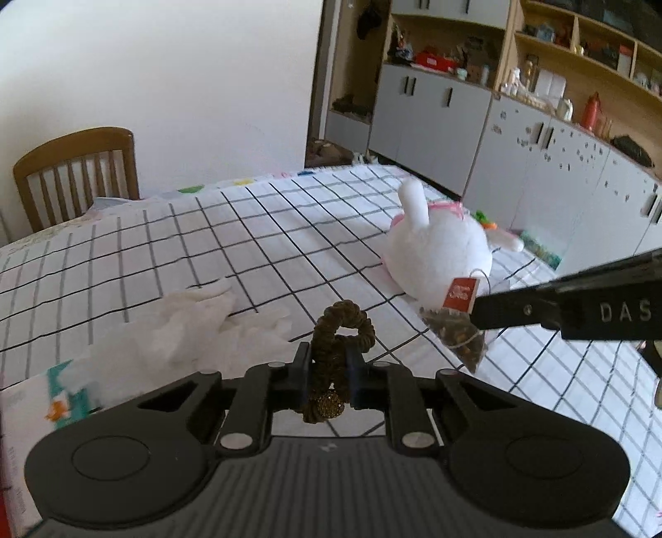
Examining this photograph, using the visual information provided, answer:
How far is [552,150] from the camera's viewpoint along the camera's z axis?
135.4cm

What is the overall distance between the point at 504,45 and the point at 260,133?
163.0 centimetres

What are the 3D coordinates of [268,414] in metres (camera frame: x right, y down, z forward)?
(-0.016, 0.037, 0.076)

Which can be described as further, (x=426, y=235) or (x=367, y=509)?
(x=426, y=235)

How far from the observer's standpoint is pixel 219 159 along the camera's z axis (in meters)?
1.077

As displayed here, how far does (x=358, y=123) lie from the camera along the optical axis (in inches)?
98.75

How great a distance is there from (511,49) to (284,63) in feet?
4.906

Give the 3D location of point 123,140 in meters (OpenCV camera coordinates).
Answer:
(-0.576, -0.383, 0.673)

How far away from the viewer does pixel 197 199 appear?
400 mm

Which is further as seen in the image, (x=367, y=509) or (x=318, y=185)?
(x=318, y=185)

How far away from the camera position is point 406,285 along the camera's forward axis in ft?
0.908

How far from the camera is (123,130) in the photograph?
666 millimetres

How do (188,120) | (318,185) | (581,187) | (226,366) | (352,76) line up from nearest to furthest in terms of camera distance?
1. (226,366)
2. (318,185)
3. (188,120)
4. (581,187)
5. (352,76)

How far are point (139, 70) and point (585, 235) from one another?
225.1 cm

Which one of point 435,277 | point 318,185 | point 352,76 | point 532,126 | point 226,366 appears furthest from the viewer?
point 352,76

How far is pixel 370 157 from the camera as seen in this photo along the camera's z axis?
2.548m

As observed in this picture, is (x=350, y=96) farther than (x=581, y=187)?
Yes

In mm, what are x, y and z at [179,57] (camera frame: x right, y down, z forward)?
(-484, -714, 741)

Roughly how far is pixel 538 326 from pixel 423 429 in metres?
0.307

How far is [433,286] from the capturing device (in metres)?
0.258

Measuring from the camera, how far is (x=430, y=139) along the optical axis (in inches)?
79.54

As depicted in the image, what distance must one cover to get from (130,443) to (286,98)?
127.6 centimetres

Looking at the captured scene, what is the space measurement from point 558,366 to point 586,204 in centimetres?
170.6
